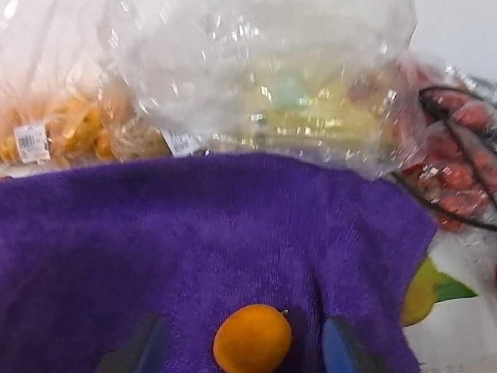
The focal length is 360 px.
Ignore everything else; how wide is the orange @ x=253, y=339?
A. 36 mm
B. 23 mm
A
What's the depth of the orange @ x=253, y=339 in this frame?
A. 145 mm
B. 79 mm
A
